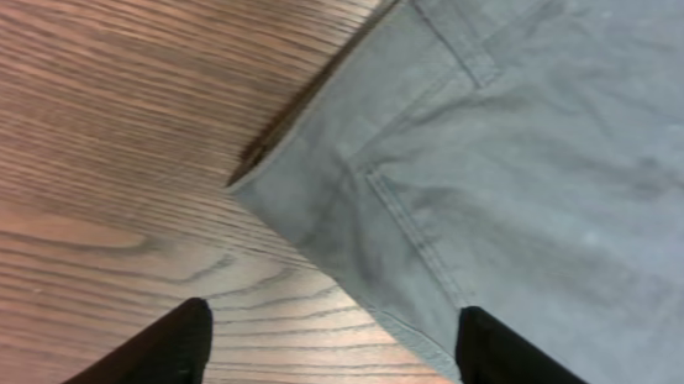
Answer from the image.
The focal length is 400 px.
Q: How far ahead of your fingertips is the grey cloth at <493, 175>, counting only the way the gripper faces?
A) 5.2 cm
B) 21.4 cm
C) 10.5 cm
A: C
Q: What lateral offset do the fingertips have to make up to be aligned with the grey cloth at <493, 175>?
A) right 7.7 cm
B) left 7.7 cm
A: A
